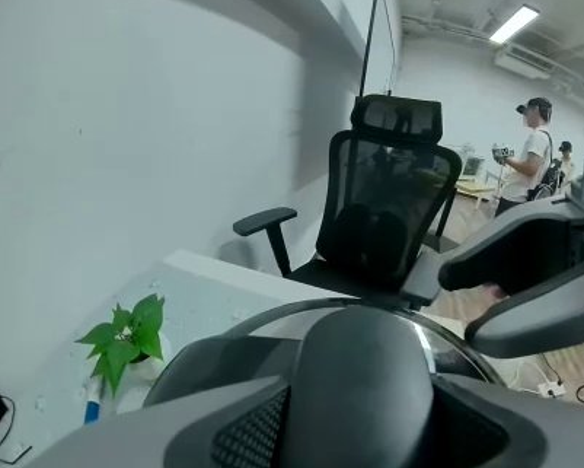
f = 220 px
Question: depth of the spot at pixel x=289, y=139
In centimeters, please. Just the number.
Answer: 104.9

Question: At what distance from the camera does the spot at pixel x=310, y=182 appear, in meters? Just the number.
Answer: 1.407

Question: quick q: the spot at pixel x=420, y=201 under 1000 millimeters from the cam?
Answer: yep

